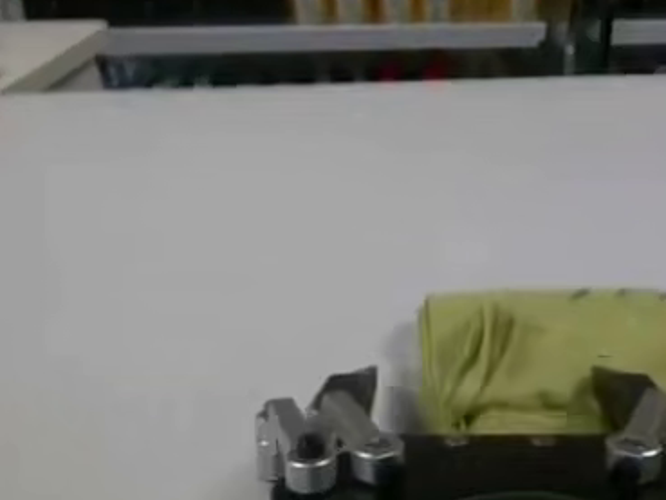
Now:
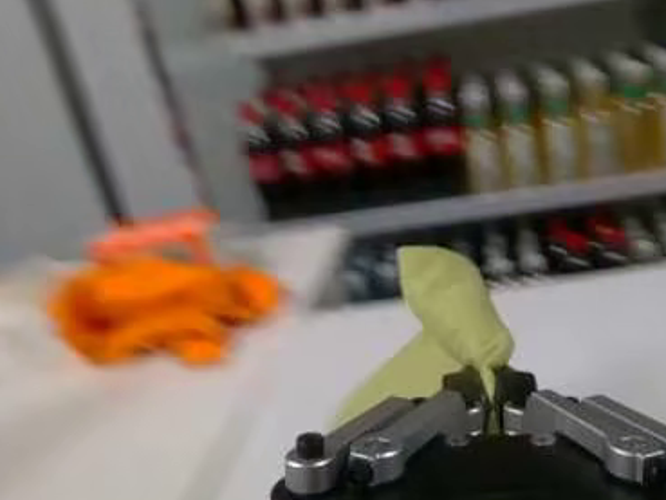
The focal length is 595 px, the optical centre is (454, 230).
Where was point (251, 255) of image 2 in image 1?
out of view
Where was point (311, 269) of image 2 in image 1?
[42, 59]
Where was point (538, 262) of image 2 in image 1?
hidden
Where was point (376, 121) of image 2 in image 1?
out of view
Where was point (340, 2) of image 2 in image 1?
out of view
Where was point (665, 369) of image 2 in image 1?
[410, 169]
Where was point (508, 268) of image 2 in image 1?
hidden
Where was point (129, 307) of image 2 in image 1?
out of view
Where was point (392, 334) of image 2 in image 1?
[99, 119]
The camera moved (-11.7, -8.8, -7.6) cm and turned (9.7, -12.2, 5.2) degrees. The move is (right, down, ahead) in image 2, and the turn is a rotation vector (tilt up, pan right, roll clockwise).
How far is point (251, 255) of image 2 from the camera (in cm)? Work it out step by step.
Same point in image 1: out of view, so can't triangulate
Depth ≈ 88.1 cm
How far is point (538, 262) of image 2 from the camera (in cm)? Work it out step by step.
Same point in image 1: hidden, so can't triangulate
Depth ≈ 119.9 cm
